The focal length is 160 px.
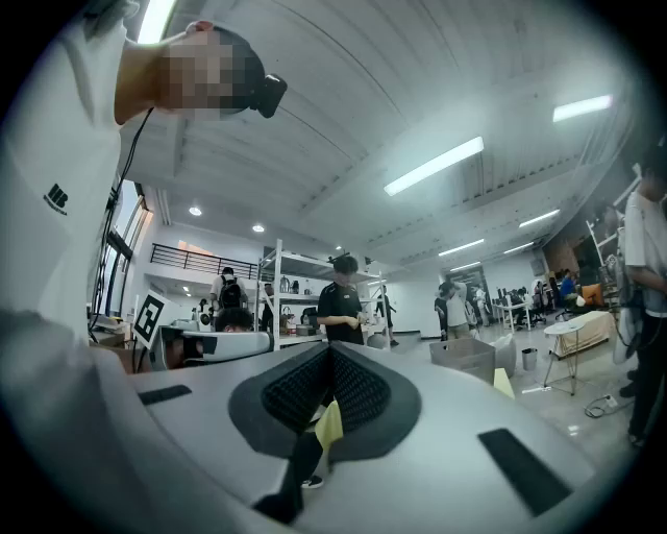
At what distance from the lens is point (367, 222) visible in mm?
3120

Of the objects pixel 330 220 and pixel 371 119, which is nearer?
pixel 371 119

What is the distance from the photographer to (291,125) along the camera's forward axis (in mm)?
1283

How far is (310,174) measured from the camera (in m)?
1.942

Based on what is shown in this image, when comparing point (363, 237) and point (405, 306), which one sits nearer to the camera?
point (363, 237)

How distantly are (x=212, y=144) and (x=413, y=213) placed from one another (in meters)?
3.385

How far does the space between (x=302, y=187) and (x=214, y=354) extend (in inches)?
92.90

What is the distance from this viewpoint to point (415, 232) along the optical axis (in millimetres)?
3098

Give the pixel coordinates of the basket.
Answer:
(466,360)

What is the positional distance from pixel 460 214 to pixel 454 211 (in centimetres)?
12.1

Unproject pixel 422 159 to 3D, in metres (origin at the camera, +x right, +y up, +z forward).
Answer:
(1.187, 1.347, 1.645)

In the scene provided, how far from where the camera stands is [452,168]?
171.0cm

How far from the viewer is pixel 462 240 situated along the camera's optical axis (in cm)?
391.1

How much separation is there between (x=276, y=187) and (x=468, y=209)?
3395 mm

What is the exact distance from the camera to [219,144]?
4.313ft

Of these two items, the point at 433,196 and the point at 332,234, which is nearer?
the point at 433,196

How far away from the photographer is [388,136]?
1.421m

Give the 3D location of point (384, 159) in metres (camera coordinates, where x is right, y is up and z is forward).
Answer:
(0.587, 1.153, 1.507)
